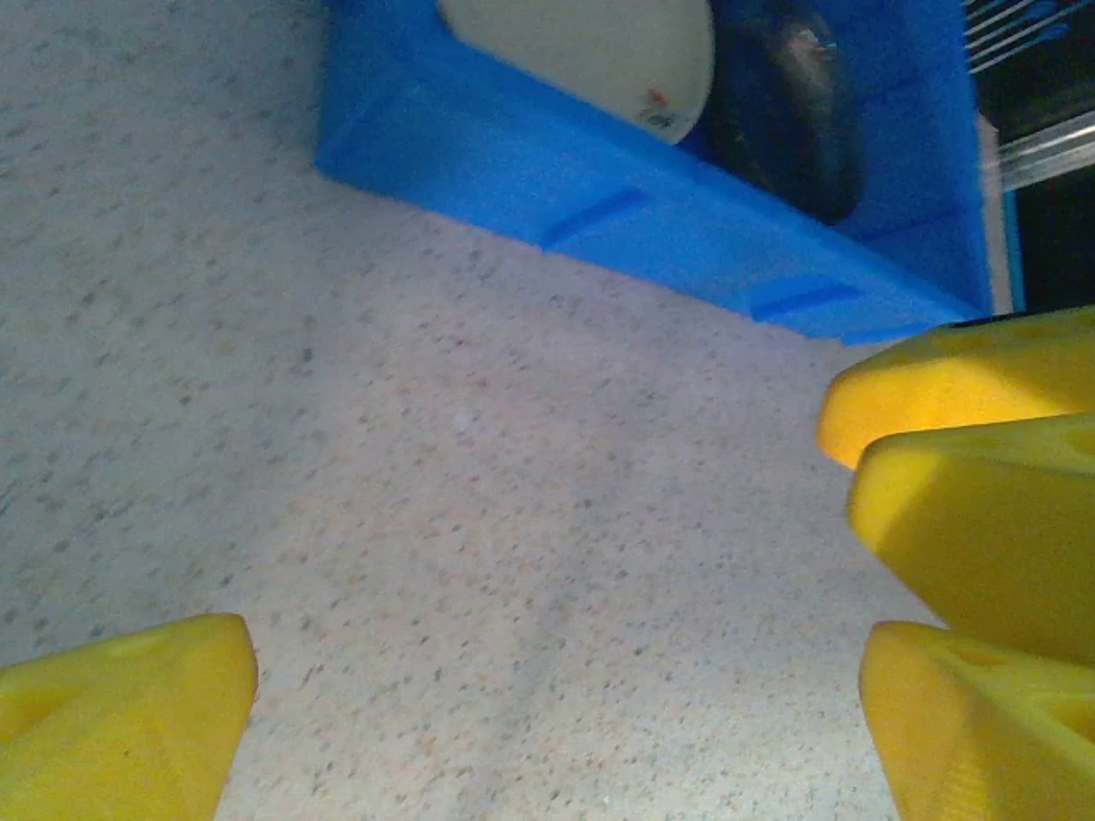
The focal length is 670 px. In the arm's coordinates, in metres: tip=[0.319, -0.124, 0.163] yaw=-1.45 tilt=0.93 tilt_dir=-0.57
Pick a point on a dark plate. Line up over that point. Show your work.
Dark plate: at (798, 103)
Going straight down, the gripper lands at: (249, 590)
Gap right in the picture ≈ 0.293 m
Gap up in the picture ≈ 0.285 m
Picture right, in the arm's axes = (cos(yaw), sin(yaw)) = (cos(-1.45), sin(-1.45)) = (0.121, -0.993)
Picture up, in the arm's axes = (-sin(yaw), cos(yaw)) = (0.993, 0.121)
Move = gap right * picture right + gap up * picture up = 0.293 * (0.121, -0.993) + 0.285 * (0.993, 0.121) = (0.318, -0.256) m
Goal = tip + move = (0.319, -0.124) + (0.318, -0.256) = (0.637, -0.380) m
Length of the move = sqrt(0.318^2 + (-0.256)^2) = 0.408 m
Lined up before the move (within 0.02 m)? 0.408 >= 0.02, so no
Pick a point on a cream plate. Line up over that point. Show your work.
Cream plate: at (589, 52)
Going straight down, the gripper lands at: (249, 590)
Gap right in the picture ≈ 0.110 m
Gap up in the picture ≈ 0.222 m
Picture right, in the arm's axes = (cos(yaw), sin(yaw)) = (cos(-1.45), sin(-1.45)) = (0.121, -0.993)
Picture up, in the arm's axes = (-sin(yaw), cos(yaw)) = (0.993, 0.121)
Move = gap right * picture right + gap up * picture up = 0.110 * (0.121, -0.993) + 0.222 * (0.993, 0.121) = (0.234, -0.082) m
Goal = tip + move = (0.319, -0.124) + (0.234, -0.082) = (0.553, -0.206) m
Length of the move = sqrt(0.234^2 + (-0.082)^2) = 0.248 m
Lined up before the move (within 0.02 m)? 0.248 >= 0.02, so no
